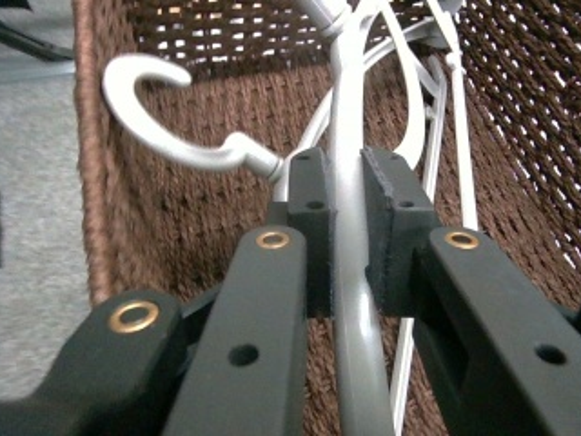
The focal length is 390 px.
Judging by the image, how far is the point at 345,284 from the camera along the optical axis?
92 millimetres

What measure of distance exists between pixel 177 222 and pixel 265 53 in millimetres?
150

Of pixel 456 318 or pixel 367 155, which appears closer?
pixel 456 318

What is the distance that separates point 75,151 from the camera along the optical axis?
3.383 feet

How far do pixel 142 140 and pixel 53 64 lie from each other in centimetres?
125.2

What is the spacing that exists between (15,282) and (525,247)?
0.967 metres

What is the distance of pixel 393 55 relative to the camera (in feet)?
1.032

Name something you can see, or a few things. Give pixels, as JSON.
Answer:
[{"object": "hanger", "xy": [349, 109]}]

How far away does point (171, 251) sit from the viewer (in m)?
0.229

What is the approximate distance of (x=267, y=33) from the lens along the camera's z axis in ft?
0.940

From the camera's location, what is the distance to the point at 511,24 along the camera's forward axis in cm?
25.9

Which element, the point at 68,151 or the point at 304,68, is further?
the point at 68,151

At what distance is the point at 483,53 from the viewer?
0.289 m

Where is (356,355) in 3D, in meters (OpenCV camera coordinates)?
(0.014, 0.030, 0.084)

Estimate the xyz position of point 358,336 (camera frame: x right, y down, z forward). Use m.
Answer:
(0.015, 0.026, 0.086)

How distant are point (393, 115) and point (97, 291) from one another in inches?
9.59

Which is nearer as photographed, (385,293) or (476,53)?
(385,293)

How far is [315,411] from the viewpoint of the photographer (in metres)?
0.198
